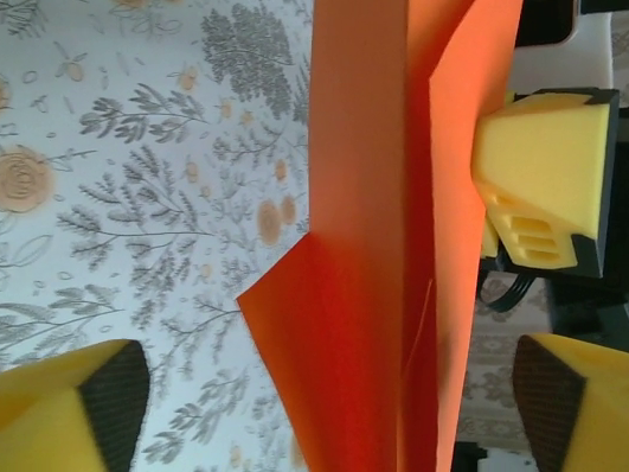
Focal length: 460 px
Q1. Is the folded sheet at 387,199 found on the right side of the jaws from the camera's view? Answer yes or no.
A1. yes

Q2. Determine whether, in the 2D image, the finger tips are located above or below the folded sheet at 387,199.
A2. below

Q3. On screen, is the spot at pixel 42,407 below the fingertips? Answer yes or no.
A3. yes

